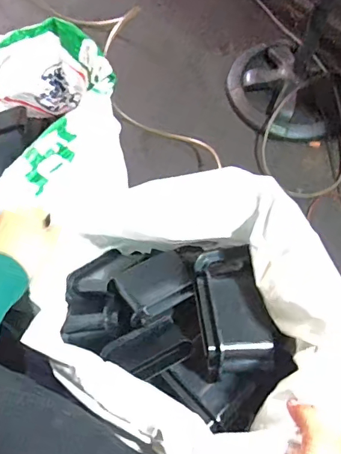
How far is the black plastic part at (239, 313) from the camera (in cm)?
57.8
